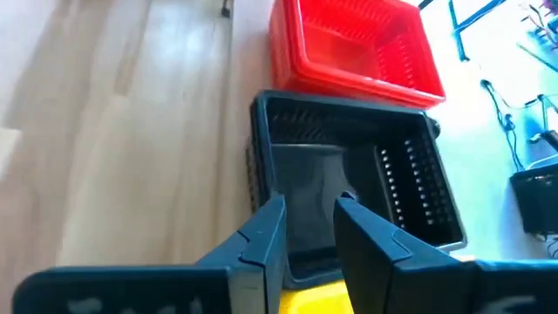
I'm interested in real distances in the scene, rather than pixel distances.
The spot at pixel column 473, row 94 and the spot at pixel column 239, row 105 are 20.7 inches apart.
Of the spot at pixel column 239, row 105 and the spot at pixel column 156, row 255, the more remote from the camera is the spot at pixel column 239, row 105.
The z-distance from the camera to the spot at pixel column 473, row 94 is 22.8 inches.
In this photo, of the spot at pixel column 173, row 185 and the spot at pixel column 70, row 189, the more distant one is the spot at pixel column 173, row 185.
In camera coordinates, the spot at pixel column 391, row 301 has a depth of 2.5 inches.
